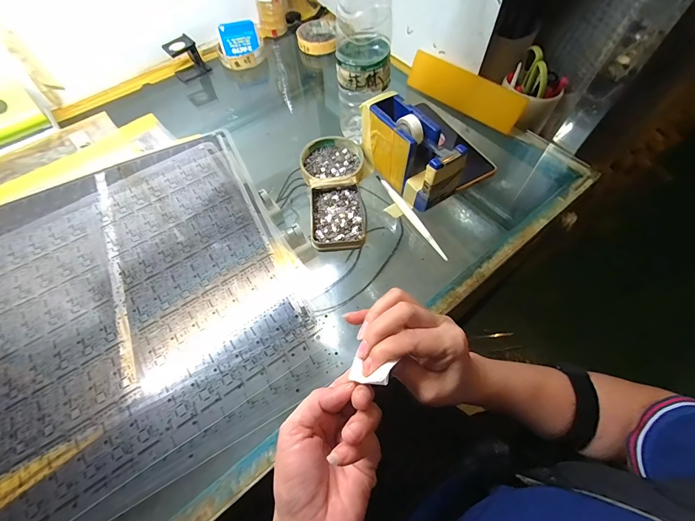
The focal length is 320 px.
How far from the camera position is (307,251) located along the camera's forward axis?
0.37m

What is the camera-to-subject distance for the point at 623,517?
0.617 ft

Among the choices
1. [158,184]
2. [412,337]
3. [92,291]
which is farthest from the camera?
[158,184]

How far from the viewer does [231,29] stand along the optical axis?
545 mm

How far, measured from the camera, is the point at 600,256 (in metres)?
1.43

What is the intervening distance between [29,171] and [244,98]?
461 mm

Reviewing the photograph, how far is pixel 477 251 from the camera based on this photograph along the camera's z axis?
568 mm

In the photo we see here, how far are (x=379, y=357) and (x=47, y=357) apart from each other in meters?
0.33

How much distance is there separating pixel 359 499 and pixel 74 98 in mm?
705

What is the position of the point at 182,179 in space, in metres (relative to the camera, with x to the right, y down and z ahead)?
(-0.220, -0.108, 0.421)

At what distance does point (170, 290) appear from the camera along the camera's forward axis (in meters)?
0.34

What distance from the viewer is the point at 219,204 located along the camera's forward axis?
0.40 m

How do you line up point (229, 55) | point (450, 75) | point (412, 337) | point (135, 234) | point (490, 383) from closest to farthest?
1. point (412, 337)
2. point (490, 383)
3. point (135, 234)
4. point (450, 75)
5. point (229, 55)

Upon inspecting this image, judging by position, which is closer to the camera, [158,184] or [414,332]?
[414,332]

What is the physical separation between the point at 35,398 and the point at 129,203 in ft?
0.76

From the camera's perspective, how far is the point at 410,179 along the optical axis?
0.38 metres

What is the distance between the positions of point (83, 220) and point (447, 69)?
0.54m

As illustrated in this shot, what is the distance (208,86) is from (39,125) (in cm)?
26.3

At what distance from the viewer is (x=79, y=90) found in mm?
526

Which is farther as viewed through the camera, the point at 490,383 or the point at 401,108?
the point at 401,108

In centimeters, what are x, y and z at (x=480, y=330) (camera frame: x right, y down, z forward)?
(47.4, 24.9, 112.6)

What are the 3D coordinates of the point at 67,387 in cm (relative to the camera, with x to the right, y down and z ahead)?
(-26.0, 11.8, 29.4)

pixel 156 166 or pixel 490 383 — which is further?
pixel 156 166
